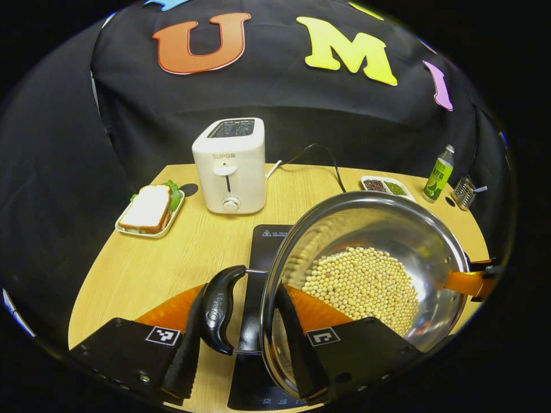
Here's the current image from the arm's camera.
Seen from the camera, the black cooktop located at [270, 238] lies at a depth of 10 in.
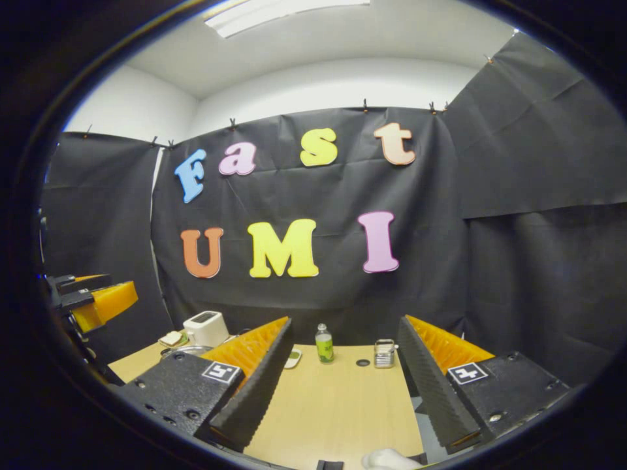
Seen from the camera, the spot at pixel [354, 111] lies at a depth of 40 in.
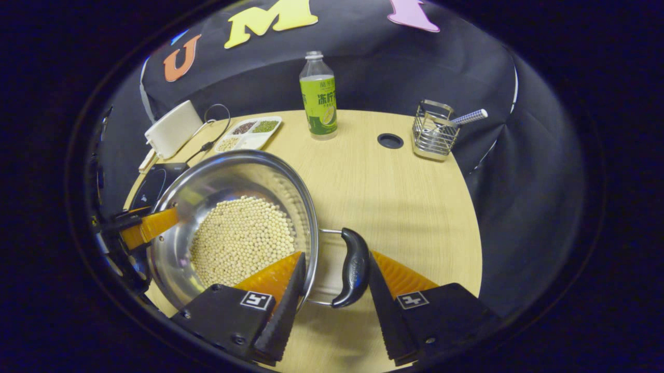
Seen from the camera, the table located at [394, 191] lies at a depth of 10 in.
